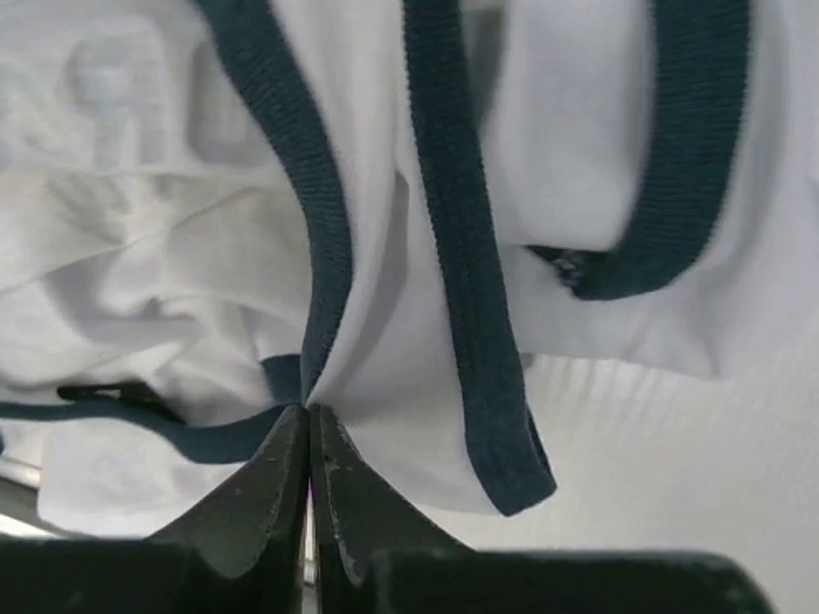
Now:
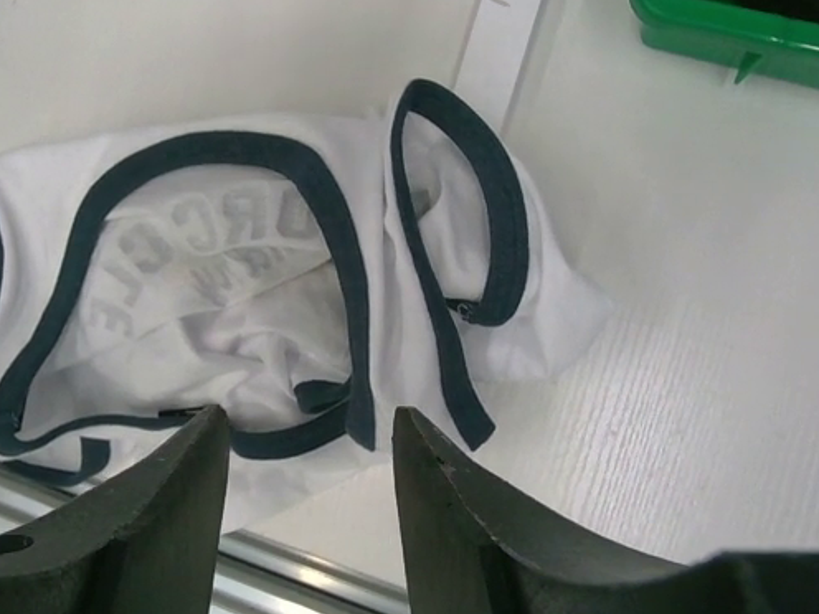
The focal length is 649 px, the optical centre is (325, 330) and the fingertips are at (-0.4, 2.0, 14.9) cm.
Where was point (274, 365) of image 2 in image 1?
[225, 332]
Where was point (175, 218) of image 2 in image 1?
out of view
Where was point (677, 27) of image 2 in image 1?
out of view
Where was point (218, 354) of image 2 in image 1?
[127, 321]
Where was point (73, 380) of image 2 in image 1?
out of view
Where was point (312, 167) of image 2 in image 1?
out of view
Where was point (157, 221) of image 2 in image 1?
out of view
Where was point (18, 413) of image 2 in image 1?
out of view
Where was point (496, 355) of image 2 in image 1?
[614, 328]
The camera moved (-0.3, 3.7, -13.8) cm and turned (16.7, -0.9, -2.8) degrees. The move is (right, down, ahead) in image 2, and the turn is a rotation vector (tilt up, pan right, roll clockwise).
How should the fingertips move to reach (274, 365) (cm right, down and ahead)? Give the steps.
Same point in image 1: (225, 332)
Lens distortion: small
Corrected for the turn = (225, 332) rotated by (-16.7, 0.9, 2.8) degrees = (227, 522)
Disparity in y = 522 - 365 = 157 px
Pixels from centre = 522 - 330 = 192 px
Depth = (focal length * move down - pixels from centre * move ahead) / disparity = (649 * 3.7 - 192 * (-13.8)) / 157 = (2401.3 - (-2649.6)) / 157 = 5050.9 / 157 = 32.2 cm
Right of the camera = (x - centre x) * depth / focal length = (274 - 325) * 32.2 / 649 = -2.5 cm
Down from the camera = (y - centre y) * depth / focal length = (365 - 330) * 32.2 / 649 = 1.7 cm
From the fingertips = (right, down, depth) - fingertips = (-2.5, 1.7, 32.2) - (-0.4, 2.0, 14.9) = (-2.1, -0.3, 17.3) cm
Between the fingers? no
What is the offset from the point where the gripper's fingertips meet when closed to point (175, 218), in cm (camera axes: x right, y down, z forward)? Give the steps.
Same point in image 1: out of view, so can't triangulate
Depth by eye: about 29.1 cm
Right of the camera = (x - centre x) * depth / focal length = (175 - 325) * 29.1 / 649 = -6.7 cm
Down from the camera = (y - centre y) * depth / focal length = (218 - 330) * 29.1 / 649 = -5.0 cm
From the fingertips = (right, down, depth) - fingertips = (-6.7, -5.0, 29.1) - (-0.4, 2.0, 14.9) = (-6.3, -7.0, 14.2) cm
Between the fingers? no
